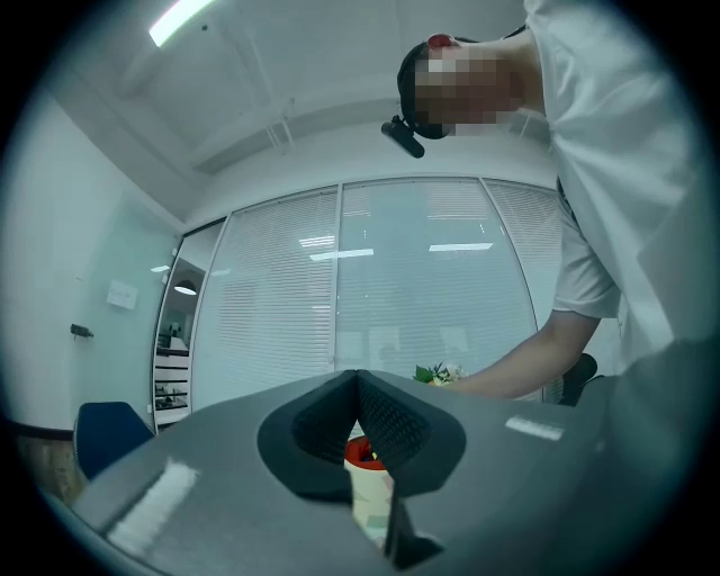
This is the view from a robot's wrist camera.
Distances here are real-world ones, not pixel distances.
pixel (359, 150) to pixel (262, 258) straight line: 1269 mm
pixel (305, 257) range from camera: 1001 mm
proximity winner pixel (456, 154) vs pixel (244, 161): pixel (456, 154)
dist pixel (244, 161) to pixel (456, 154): 2467 mm
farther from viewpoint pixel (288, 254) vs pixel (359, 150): pixel (359, 150)
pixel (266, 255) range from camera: 1062 mm
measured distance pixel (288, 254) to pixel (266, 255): 186 mm
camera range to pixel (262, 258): 1061 mm
